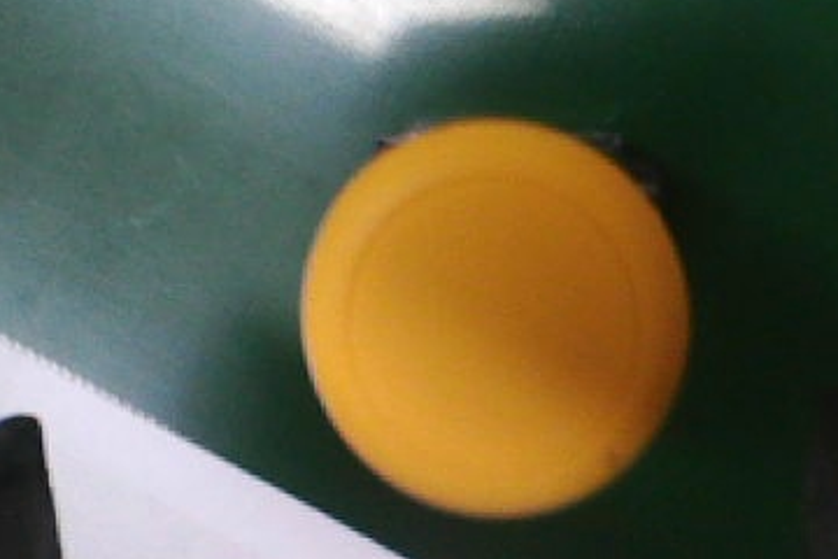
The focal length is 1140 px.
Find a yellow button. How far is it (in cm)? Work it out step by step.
Location: (499, 322)
Edges: (495, 119), (495, 515)
Apparent size = 515 - 119 = 396 px
Actual size ≈ 4.2 cm
Depth = focal length · actual size / apparent size = 1140 · 4.2 / 396 = 12.1 cm
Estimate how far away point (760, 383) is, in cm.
18.3
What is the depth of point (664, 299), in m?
0.120
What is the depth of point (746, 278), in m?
0.181
